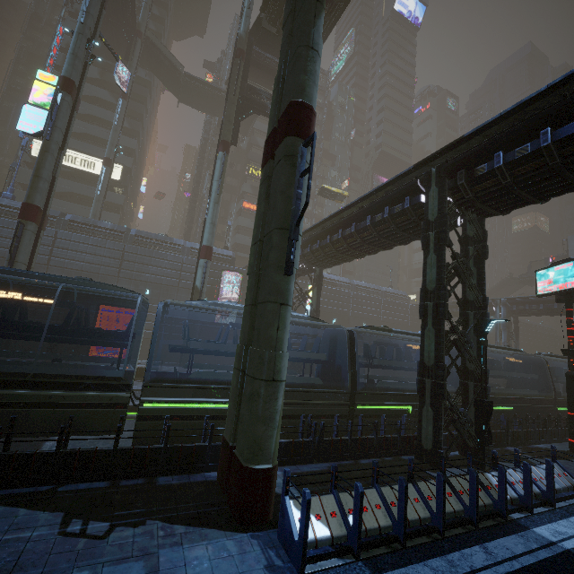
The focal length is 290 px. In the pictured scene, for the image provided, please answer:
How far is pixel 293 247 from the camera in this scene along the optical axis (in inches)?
265

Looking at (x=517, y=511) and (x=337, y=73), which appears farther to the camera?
(x=337, y=73)

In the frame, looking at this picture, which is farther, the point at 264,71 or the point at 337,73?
the point at 337,73

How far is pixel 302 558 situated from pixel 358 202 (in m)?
15.4

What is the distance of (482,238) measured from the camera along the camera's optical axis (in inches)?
500

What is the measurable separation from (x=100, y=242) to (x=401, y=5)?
84841mm

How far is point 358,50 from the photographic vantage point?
6962 centimetres

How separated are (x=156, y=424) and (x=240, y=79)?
89.5 feet

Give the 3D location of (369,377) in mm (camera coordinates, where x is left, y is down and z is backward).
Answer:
(-4562, 4956, -15781)

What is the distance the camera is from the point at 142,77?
1761 inches

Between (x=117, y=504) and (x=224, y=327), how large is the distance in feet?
92.8

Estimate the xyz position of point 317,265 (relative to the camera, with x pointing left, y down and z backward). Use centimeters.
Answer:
(-248, -181, -2367)

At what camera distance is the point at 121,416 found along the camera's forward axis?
8117mm

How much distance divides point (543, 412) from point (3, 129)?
93.5m

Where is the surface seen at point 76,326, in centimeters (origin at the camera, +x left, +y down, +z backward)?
(645, 122, -880)

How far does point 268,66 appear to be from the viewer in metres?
29.7

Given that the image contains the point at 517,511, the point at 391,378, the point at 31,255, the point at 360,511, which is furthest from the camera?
the point at 31,255

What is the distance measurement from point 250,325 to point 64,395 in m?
5.67

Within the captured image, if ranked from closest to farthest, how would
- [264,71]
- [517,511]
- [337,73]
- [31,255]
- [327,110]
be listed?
[517,511] → [31,255] → [264,71] → [327,110] → [337,73]

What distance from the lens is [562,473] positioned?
32.2ft

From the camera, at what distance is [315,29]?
27.1 ft

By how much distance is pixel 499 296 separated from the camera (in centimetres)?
6256

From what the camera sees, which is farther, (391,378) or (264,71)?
(264,71)
